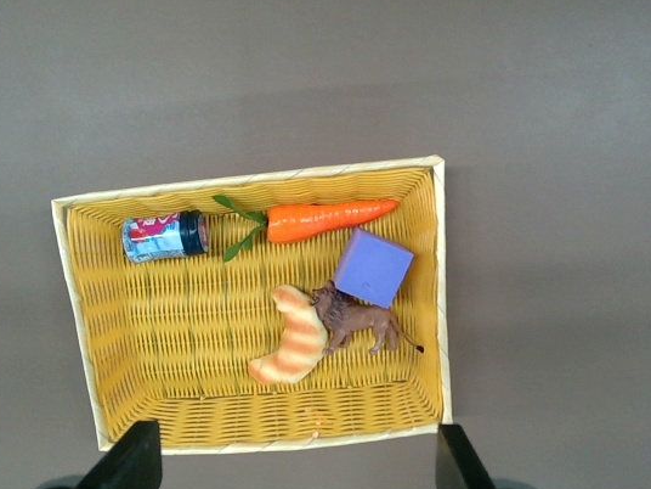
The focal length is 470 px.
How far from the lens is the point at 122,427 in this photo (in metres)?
0.532

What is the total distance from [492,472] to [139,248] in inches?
19.40

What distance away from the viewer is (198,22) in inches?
20.02

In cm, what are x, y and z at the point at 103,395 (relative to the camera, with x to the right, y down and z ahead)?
(-24.5, 16.8, 51.5)

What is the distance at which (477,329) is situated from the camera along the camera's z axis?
0.543 meters

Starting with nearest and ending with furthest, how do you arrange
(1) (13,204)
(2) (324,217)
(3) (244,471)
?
(2) (324,217), (1) (13,204), (3) (244,471)

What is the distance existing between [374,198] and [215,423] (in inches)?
12.29

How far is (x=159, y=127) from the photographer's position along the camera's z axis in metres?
0.523

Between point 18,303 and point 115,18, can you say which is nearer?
point 115,18

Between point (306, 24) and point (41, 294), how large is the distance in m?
0.429

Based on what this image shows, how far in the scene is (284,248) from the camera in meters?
0.533

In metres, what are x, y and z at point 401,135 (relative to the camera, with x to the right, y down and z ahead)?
(0.083, -0.118, 0.518)

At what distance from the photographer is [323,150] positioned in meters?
0.522

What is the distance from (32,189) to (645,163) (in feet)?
2.254

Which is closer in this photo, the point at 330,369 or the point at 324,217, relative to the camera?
the point at 324,217

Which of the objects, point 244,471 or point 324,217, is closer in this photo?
point 324,217

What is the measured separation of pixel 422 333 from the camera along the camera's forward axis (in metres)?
0.521

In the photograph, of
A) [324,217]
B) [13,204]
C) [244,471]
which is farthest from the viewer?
[244,471]

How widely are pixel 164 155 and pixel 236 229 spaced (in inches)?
4.46

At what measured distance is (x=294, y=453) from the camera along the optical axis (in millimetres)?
568

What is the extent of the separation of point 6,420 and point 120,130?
1.256 ft

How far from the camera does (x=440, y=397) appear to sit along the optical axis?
0.489 meters

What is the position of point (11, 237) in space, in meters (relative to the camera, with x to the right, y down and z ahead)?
(-0.361, -0.007, 0.543)
